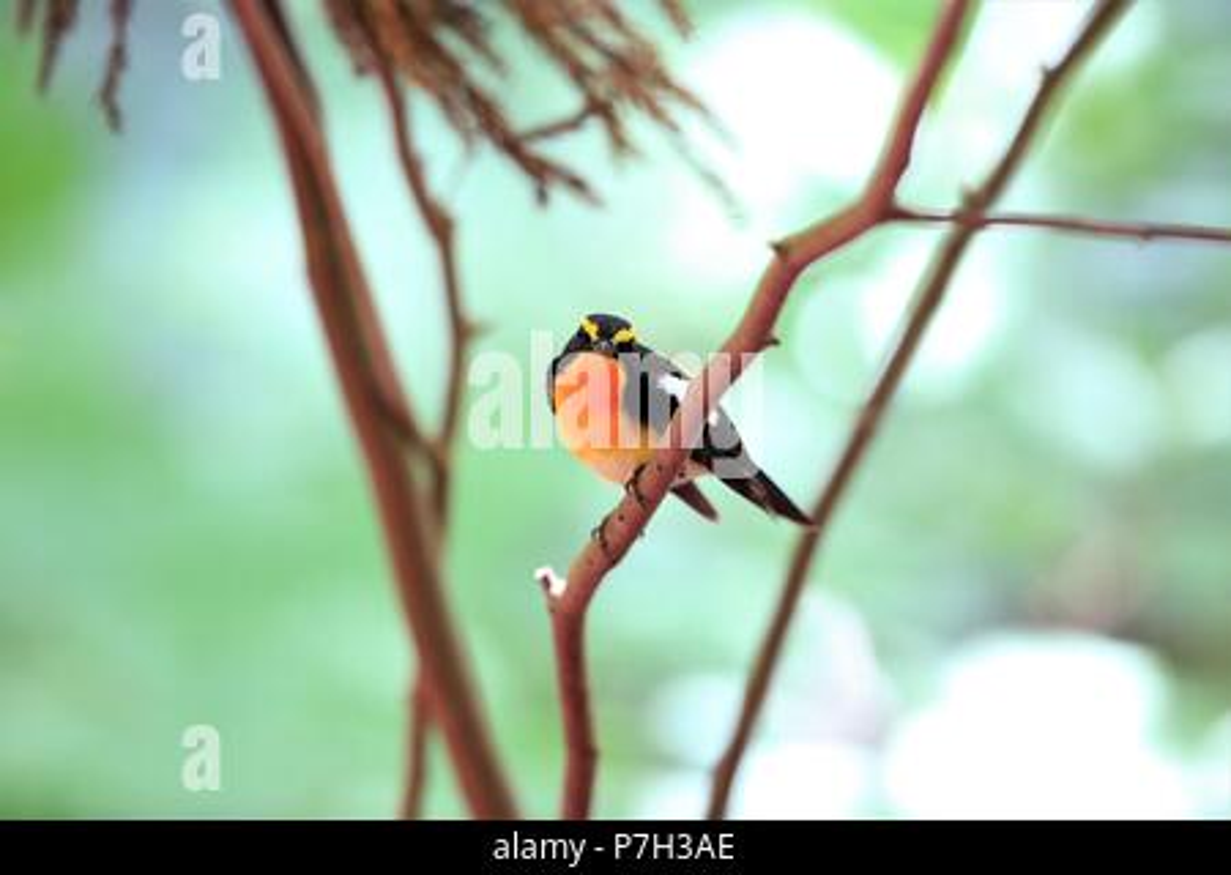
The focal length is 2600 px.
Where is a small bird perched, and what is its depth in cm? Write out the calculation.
Position in the image: (638, 416)
Edge pixels: (556, 356), (811, 523)
Size in pixels = √((811 - 556)² + (523 - 356)²) = 305 px
Physical size ≈ 10.8 cm
Distance = focal length · physical size / size in pixels = 2600 · 10.8 / 305 = 92.1 cm
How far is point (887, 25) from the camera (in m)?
1.290
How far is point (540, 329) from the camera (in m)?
1.295
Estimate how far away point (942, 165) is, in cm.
132.1
